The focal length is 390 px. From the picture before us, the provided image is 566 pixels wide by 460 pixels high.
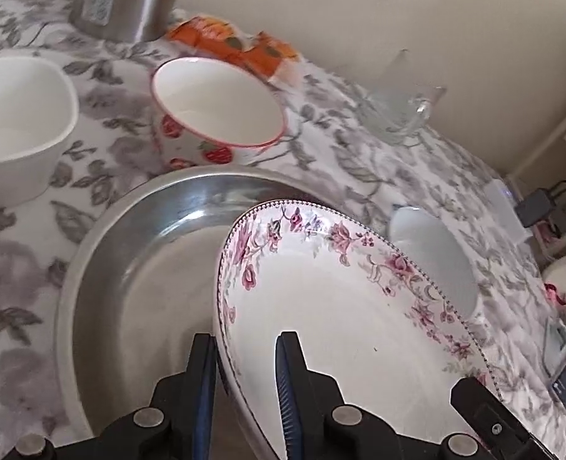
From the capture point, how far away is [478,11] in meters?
0.502

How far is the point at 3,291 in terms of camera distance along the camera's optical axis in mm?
183

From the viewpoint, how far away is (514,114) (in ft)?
2.139

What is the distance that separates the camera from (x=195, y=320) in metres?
0.210

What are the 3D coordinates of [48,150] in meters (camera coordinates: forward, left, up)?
(0.188, 0.134, 0.048)

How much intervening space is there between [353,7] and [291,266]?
499 millimetres

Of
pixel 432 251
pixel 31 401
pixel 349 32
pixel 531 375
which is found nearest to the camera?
pixel 31 401

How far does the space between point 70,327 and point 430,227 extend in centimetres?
31.7

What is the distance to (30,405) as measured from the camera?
0.519 ft

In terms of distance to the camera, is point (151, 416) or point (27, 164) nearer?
point (151, 416)

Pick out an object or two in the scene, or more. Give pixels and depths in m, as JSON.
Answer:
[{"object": "round steel basin", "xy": [143, 291], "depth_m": 0.204}]

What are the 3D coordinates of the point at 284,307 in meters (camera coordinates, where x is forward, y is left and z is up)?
(0.172, -0.001, -0.035)

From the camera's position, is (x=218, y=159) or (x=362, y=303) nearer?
(x=362, y=303)

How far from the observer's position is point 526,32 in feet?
1.691

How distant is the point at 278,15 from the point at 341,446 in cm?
59.1

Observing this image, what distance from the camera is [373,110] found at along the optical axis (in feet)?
1.612

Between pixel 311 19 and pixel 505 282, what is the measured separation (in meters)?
0.479

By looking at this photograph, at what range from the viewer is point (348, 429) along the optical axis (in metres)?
0.071
